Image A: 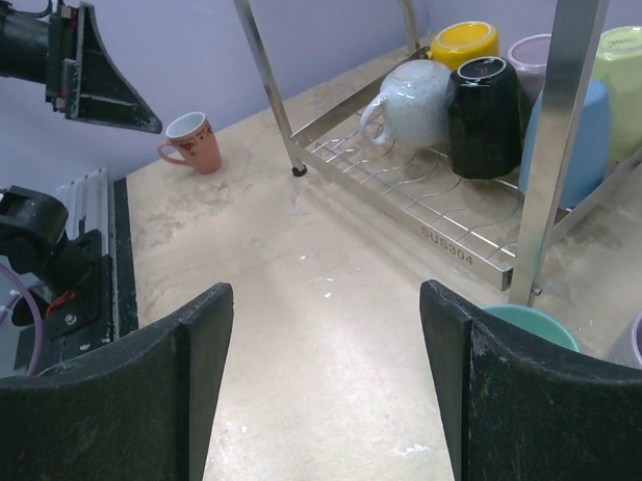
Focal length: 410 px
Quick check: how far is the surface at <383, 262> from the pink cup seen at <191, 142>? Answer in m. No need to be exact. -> 0.37
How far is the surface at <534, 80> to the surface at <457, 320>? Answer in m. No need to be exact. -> 0.42
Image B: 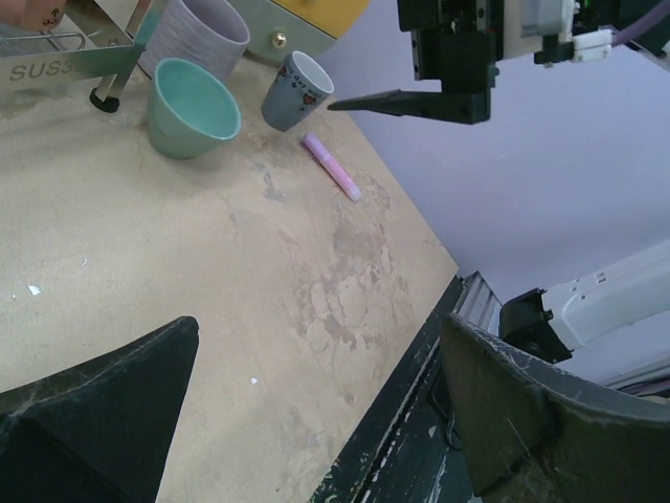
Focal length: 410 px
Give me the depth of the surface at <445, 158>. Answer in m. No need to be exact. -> 0.76
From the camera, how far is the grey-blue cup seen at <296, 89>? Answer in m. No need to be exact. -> 0.50
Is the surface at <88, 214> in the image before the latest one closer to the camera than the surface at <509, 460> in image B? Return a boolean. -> false
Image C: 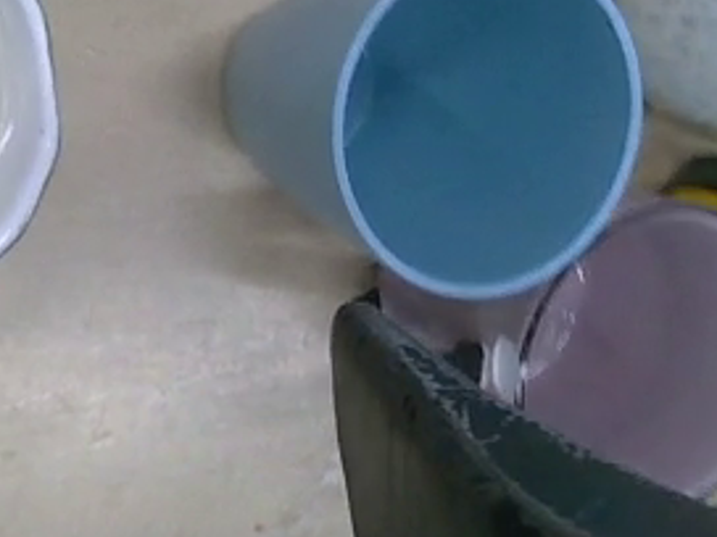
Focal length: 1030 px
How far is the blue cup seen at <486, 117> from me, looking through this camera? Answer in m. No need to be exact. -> 0.29
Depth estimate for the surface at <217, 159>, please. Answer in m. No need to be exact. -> 0.31
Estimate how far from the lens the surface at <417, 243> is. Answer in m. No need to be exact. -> 0.25
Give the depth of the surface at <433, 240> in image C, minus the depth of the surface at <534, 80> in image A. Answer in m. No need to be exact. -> -0.17
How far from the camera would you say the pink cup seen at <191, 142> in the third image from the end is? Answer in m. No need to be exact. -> 0.65
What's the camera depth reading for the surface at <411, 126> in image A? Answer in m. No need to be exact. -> 0.50
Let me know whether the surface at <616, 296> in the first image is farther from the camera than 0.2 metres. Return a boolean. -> true
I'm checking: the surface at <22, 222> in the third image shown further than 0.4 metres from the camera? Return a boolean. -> false
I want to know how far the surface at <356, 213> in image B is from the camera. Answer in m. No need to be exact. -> 0.60
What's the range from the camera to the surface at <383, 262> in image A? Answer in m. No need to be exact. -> 0.48
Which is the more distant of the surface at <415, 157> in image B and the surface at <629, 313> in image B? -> surface at <415, 157> in image B
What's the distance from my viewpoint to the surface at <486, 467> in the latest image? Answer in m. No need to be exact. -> 0.09
